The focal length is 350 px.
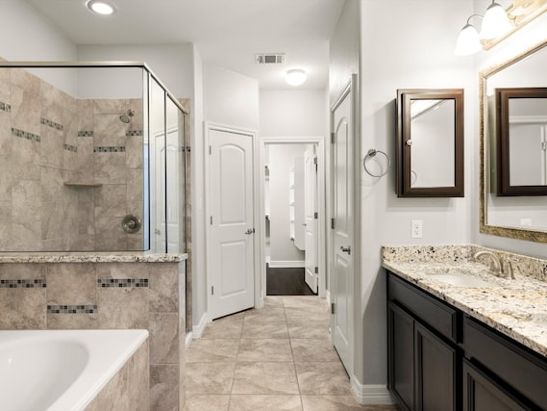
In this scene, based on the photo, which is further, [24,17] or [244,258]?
[244,258]

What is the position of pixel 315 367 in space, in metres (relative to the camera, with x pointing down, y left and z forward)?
(1.24, -0.32, 2.68)

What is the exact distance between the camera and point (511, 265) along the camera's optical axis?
1.84 meters

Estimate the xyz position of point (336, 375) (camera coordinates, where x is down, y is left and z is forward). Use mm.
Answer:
(1239, -460, 2551)

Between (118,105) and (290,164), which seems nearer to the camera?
(118,105)

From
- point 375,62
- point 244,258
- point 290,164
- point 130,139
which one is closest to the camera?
point 375,62

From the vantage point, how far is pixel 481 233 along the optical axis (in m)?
2.14

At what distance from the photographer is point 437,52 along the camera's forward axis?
221 cm

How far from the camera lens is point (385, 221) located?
2208 millimetres

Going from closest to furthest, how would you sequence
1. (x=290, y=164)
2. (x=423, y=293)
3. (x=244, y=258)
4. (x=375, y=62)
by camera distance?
(x=423, y=293) → (x=375, y=62) → (x=244, y=258) → (x=290, y=164)

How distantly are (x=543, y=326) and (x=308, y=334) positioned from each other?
7.85 ft

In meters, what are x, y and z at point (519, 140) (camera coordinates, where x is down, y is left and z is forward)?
(-0.33, -1.26, 1.83)

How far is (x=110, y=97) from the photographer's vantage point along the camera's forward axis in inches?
108

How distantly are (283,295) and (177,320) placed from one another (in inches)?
119

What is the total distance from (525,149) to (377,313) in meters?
1.21

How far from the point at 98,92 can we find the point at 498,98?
2757 millimetres

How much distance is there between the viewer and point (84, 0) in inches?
101

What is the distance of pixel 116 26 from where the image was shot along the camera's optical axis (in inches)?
116

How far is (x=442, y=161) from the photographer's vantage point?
218cm

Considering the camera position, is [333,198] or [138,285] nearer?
[138,285]

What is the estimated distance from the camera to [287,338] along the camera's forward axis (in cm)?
326

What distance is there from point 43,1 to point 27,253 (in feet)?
6.33

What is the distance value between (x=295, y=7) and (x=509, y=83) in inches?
63.4
